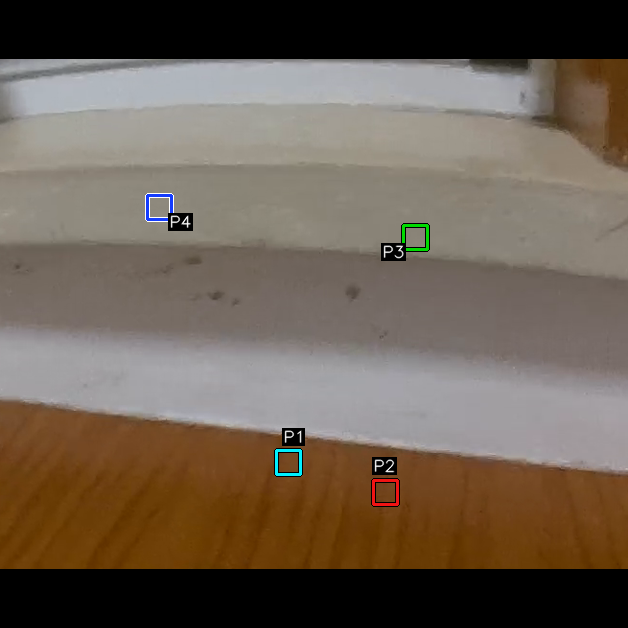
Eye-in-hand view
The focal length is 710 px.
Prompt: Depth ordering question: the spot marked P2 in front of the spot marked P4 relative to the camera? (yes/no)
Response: No.

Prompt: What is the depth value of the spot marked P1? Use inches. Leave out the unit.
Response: 10.1

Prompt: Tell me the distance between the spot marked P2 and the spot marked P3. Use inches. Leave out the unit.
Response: 3.6

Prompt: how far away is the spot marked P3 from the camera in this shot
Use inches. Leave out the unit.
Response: 7.9

